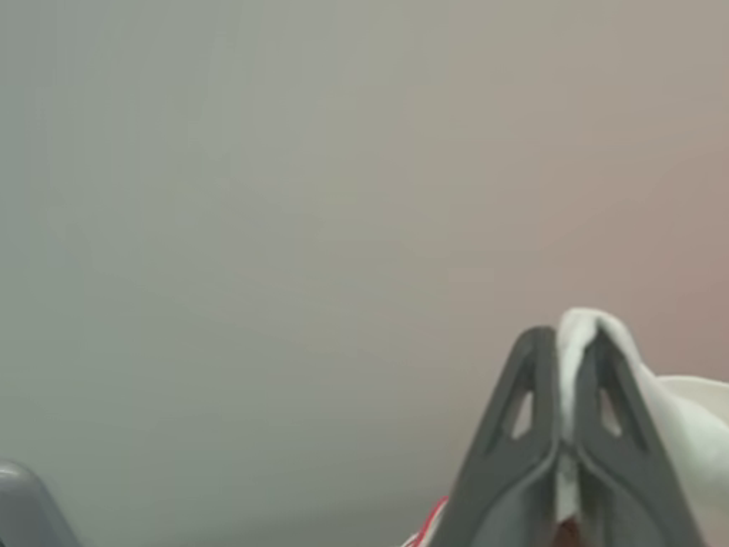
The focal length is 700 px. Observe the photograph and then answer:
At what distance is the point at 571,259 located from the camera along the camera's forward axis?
0.363 m

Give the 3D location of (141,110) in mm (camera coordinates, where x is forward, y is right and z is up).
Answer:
(349, -98, 74)

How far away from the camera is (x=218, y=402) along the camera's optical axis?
0.435 m

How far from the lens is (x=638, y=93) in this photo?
315 millimetres

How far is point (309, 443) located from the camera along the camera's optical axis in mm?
446

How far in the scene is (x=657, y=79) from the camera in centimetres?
31.0

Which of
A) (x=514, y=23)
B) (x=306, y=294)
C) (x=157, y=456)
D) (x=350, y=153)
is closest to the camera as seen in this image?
(x=514, y=23)

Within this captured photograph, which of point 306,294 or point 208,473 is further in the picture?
point 208,473

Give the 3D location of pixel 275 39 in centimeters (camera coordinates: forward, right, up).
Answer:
(32.5, -3.7, 10.2)

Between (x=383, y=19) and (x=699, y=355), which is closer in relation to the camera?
(x=383, y=19)

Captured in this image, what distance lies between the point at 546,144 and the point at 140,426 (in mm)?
291

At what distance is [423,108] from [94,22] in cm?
14.2

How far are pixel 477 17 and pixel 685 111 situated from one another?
109 millimetres

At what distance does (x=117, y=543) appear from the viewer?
503mm

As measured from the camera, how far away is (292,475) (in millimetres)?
461

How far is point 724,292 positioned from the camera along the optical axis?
0.362 metres

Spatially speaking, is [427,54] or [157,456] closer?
[427,54]

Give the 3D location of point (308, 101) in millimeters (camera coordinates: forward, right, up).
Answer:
(337, -24, 79)

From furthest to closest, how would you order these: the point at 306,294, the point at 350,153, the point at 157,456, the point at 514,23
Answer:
the point at 157,456, the point at 306,294, the point at 350,153, the point at 514,23

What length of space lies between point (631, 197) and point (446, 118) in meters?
0.103

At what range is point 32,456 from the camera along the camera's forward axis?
47.1 cm

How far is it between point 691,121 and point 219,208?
0.774ft

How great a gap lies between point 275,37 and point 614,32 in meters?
0.150
